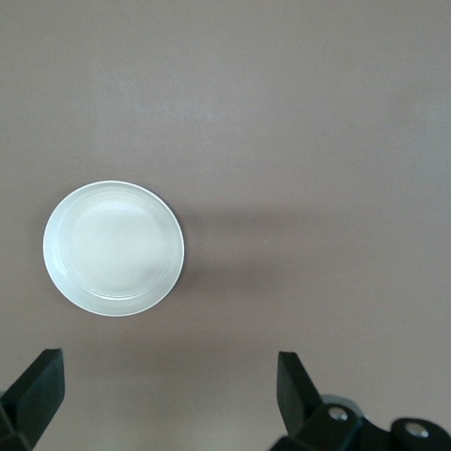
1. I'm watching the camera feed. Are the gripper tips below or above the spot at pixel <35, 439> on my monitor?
Above
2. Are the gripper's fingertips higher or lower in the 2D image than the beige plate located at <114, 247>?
Lower
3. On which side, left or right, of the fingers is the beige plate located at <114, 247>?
left
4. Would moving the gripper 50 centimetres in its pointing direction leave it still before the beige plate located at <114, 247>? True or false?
False
